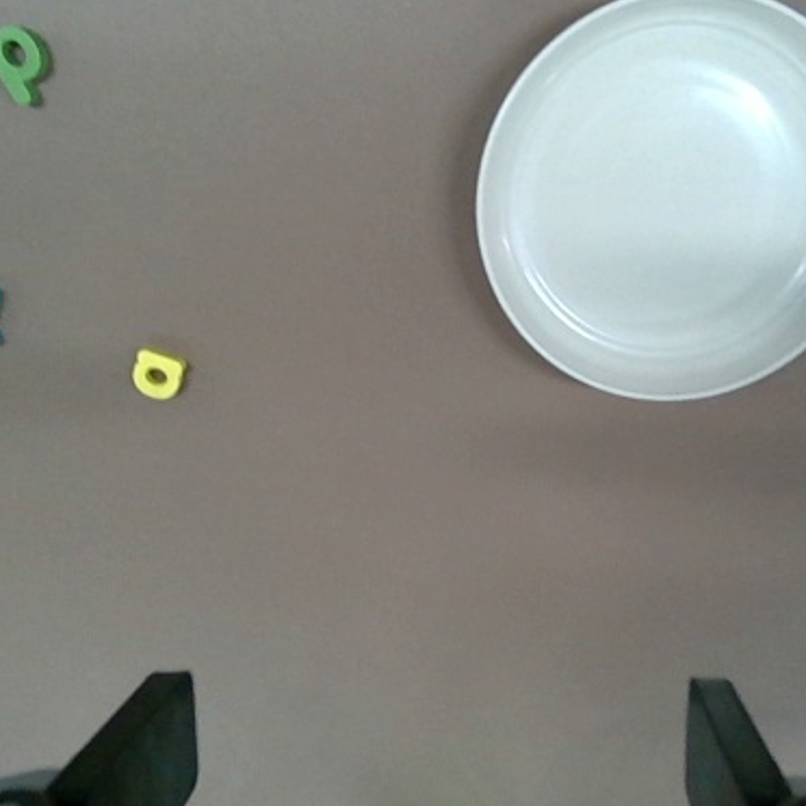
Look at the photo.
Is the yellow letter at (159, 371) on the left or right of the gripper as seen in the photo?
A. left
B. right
A
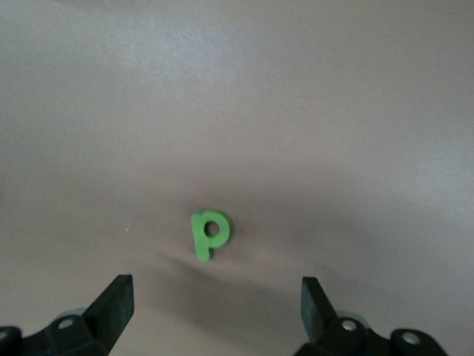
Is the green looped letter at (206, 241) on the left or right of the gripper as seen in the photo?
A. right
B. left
B
